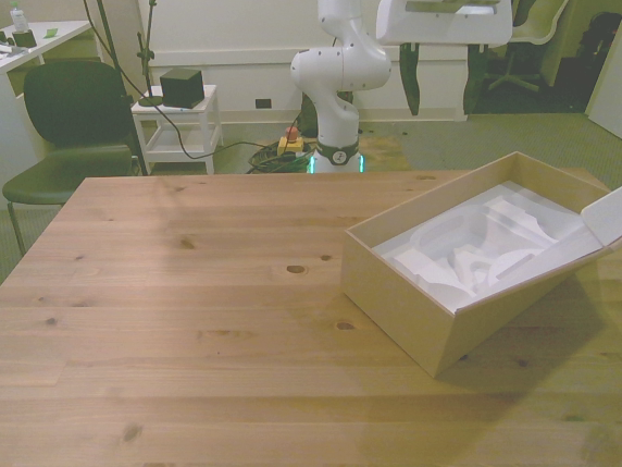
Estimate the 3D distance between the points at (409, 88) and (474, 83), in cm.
9.9
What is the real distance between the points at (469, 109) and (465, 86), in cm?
3.6
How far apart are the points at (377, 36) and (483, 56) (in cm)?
16.0
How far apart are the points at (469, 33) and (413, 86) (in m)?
0.106
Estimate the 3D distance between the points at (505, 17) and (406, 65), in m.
0.155
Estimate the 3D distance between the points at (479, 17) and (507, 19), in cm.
4.5
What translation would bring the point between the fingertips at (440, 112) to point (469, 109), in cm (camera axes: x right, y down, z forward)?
4.0, -0.4, -0.5
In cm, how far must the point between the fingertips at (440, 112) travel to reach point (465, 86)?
5.5
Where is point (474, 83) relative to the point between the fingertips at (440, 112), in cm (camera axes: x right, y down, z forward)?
4.6, -4.1, -1.1
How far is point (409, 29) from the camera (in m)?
0.593
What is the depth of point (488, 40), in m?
0.616
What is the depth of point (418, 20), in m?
0.593
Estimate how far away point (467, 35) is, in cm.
60.8
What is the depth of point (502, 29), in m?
0.616
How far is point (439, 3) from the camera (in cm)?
59.6
